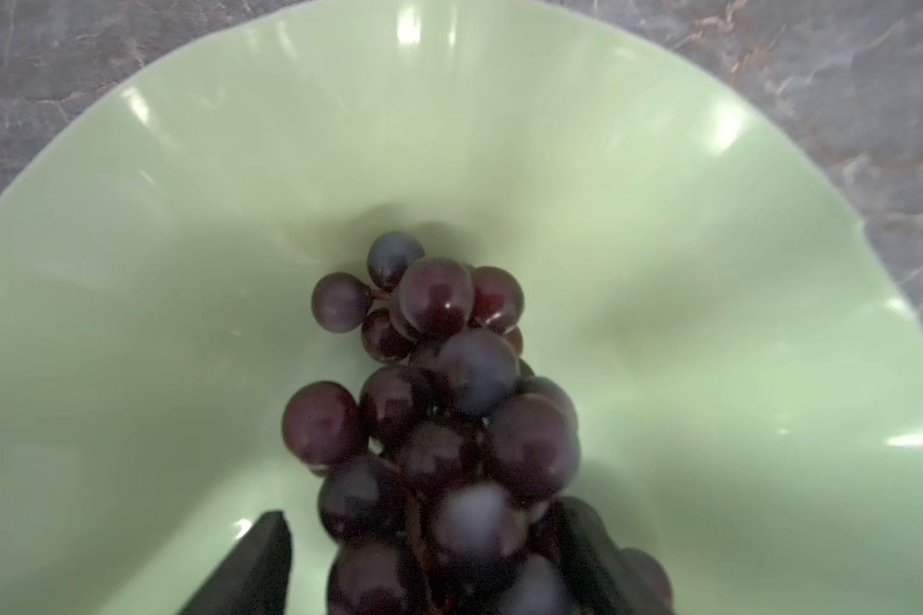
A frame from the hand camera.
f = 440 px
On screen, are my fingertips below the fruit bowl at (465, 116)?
yes
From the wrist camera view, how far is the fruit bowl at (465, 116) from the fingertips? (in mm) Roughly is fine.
95 mm
